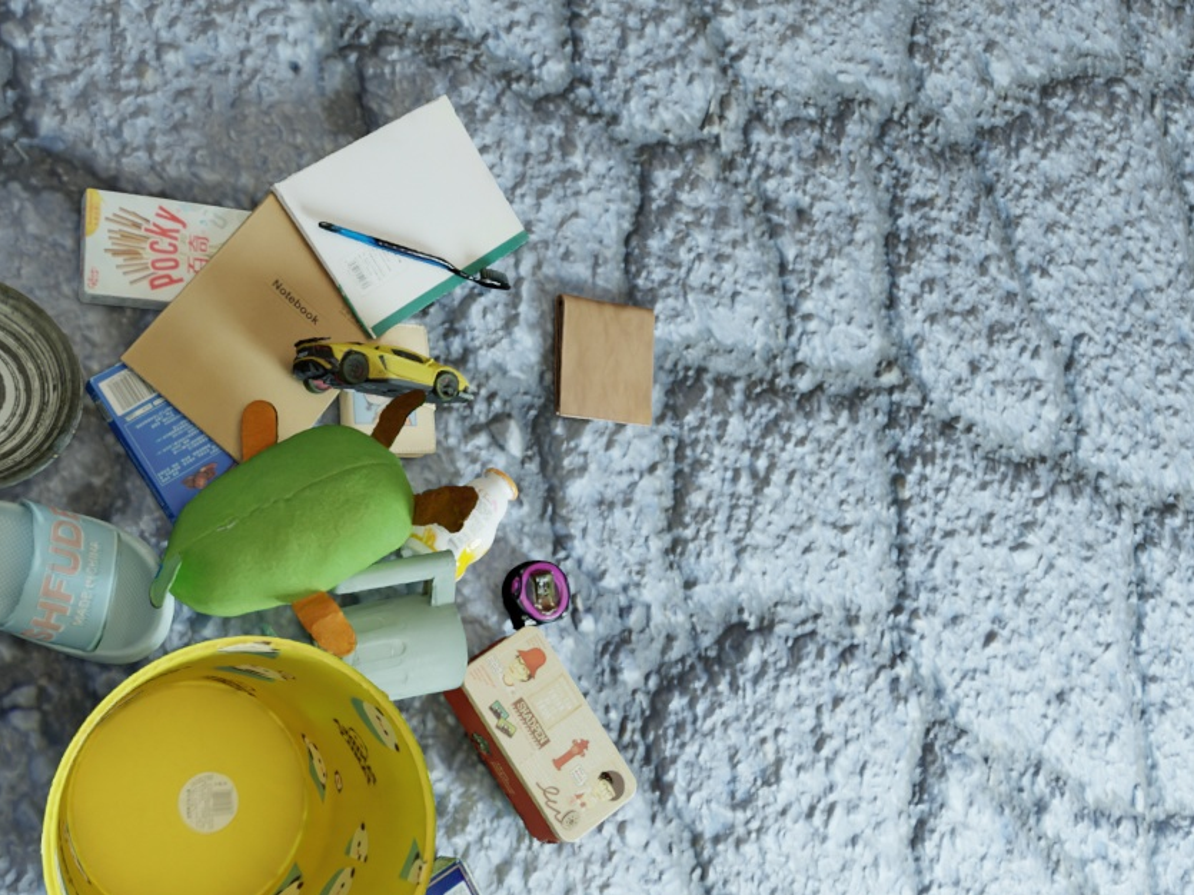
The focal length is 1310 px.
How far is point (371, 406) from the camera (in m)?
1.098
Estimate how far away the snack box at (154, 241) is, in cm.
105.0
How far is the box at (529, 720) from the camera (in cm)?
110.0
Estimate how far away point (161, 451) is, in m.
1.016
